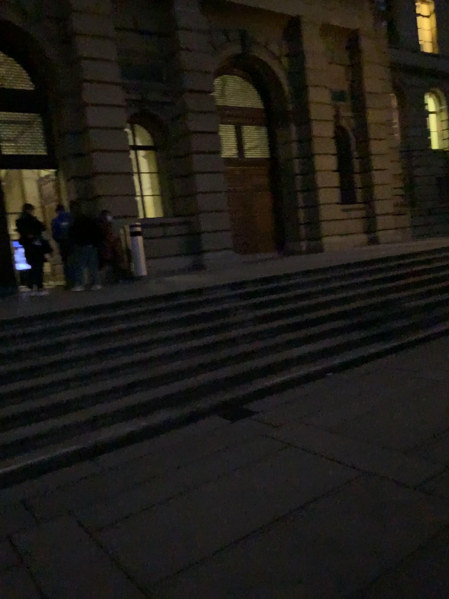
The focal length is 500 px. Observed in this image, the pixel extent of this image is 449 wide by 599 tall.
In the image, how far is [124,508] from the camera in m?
3.27

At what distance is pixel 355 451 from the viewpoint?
370 centimetres

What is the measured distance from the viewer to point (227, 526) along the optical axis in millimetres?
2912

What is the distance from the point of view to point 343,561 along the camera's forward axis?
2467 mm

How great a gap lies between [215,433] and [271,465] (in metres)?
0.90

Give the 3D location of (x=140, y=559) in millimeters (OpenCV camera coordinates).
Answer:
(-448, 1435, 2691)

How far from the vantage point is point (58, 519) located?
322cm

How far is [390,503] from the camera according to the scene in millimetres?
2943

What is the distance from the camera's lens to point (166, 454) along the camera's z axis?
4.09 metres

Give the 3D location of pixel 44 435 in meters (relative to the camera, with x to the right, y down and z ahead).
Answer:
(-1.61, 1.28, 4.49)

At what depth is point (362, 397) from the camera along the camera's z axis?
4.83 metres

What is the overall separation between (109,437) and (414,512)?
2655 mm

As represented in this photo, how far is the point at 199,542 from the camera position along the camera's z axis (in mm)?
2779

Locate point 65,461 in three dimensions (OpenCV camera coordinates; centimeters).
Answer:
(-131, 140, 414)
